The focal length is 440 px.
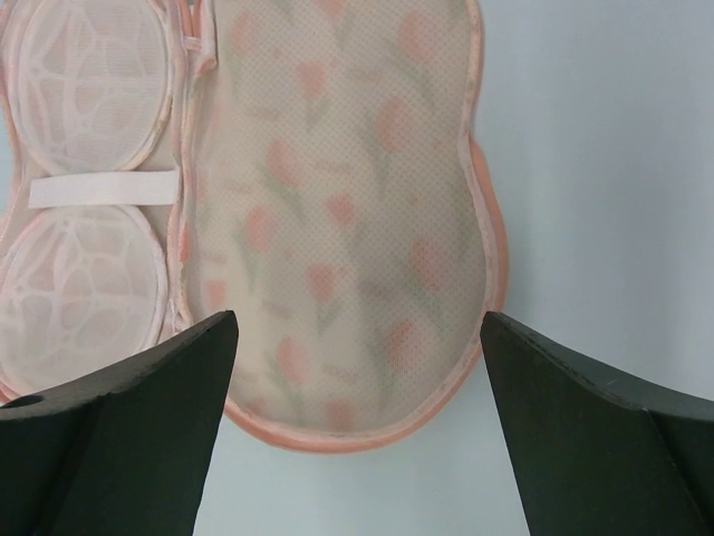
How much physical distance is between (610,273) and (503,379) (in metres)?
0.107

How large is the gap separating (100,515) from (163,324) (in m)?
0.219

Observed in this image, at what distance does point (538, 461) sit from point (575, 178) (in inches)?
5.91

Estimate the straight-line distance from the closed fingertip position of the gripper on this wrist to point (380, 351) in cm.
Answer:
9.5

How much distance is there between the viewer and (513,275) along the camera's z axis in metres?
0.216

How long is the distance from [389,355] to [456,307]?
0.148 ft

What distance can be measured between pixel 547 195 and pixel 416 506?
6.87 inches

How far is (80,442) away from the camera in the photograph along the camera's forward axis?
0.224 ft

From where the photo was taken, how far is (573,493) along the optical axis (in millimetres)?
87

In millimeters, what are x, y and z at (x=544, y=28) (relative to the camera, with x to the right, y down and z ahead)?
(91, -121, 215)

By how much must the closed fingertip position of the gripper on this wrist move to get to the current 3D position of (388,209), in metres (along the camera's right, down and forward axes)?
(0.016, -0.051, 0.090)

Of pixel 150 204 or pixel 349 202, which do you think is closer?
pixel 349 202

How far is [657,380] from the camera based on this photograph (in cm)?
19.4

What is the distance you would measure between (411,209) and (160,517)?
18.0cm

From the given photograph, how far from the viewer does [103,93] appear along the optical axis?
0.307m

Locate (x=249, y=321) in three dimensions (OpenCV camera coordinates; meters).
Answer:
(-0.070, 0.031, 0.269)

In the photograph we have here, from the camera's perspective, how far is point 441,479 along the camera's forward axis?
0.746ft

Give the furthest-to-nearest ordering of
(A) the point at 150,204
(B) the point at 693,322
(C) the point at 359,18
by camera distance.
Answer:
(A) the point at 150,204
(C) the point at 359,18
(B) the point at 693,322

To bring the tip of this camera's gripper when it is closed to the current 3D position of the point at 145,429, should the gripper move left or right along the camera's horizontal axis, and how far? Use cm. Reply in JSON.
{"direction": "left", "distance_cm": 4.3}

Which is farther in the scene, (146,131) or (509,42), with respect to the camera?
(146,131)

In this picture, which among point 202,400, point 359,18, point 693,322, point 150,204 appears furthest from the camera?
point 150,204

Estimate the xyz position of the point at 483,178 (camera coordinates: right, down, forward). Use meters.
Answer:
(0.062, -0.047, 0.222)

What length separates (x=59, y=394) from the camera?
0.079 m

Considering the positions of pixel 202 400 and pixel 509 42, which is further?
pixel 509 42

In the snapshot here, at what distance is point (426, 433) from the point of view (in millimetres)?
230

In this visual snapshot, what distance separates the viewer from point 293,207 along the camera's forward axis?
0.853ft

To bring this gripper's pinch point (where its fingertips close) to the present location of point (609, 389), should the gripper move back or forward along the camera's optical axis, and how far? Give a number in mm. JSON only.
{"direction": "back", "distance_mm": 69}
